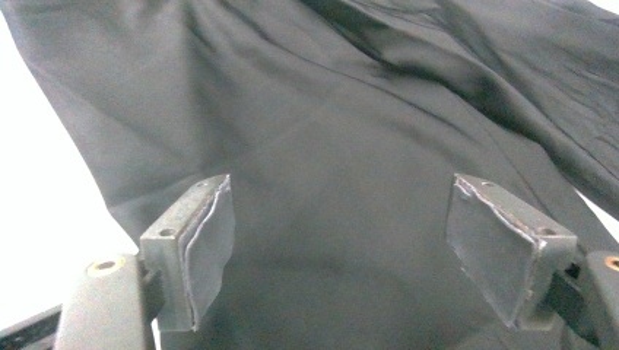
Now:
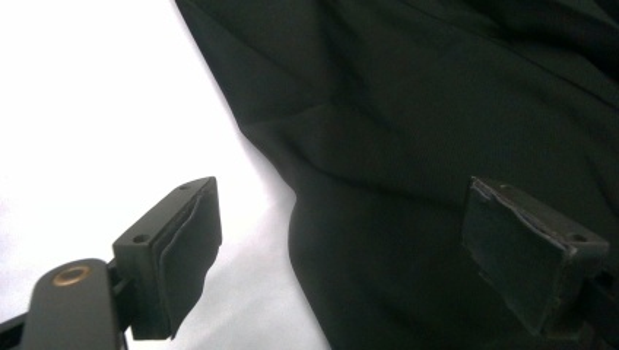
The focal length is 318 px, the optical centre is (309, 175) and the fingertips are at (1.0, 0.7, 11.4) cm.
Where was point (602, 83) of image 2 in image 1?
[473, 118]
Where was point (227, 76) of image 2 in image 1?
[92, 154]
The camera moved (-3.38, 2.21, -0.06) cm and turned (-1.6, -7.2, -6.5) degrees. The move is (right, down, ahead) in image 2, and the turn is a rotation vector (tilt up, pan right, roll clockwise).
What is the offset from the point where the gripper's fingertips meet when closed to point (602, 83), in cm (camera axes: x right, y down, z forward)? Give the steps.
In image 1: (473, 118)
Lens distortion: small
Without the rotation = (473, 118) rotated by (1.6, 7.2, 6.5) degrees = (535, 127)
Disparity in x = 535 - 602 = -67 px
Pixels from centre = 535 - 309 = 226 px
Depth = (focal length · move right - pixels from centre · move ahead) / disparity = (318 · (-3.38) - 226 · (-0.06)) / (-67) = (-1074.84 - (-13.56)) / (-67) = -1061.28 / (-67) = 15.8 cm
Right of the camera = (x - centre x) · depth / focal length = (602 - 309) · 15.8 / 318 = 14.6 cm
Down from the camera = (y - centre y) · depth / focal length = (83 - 175) · 15.8 / 318 = -4.6 cm
From the fingertips = (right, down, depth) - fingertips = (14.6, -4.6, 15.8) - (1.0, 0.7, 11.4) = (13.6, -5.3, 4.4) cm
Would closing now pinch that exact spot? no
